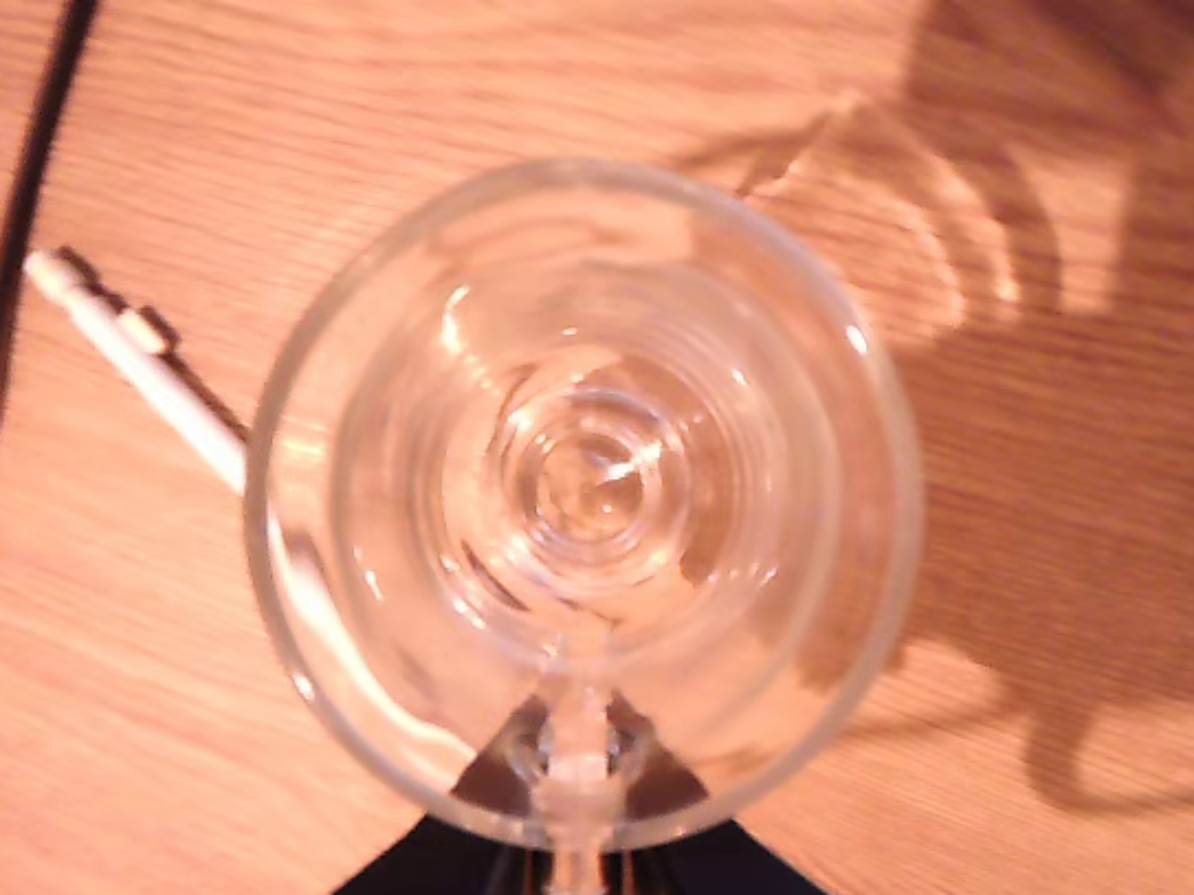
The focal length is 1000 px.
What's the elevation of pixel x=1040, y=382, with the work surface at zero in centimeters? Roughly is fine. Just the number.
0
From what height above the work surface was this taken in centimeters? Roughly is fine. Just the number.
20
